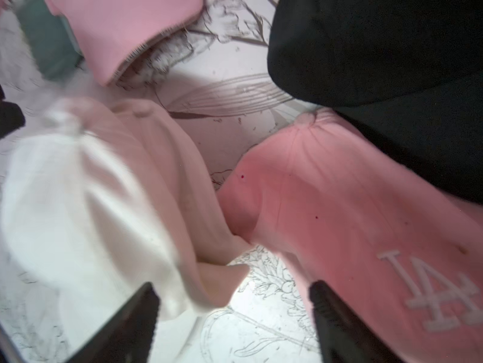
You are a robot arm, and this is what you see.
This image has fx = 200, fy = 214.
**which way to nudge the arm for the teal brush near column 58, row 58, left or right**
left

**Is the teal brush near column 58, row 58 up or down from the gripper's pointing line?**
up

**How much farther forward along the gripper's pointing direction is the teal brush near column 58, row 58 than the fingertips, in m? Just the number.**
0.245

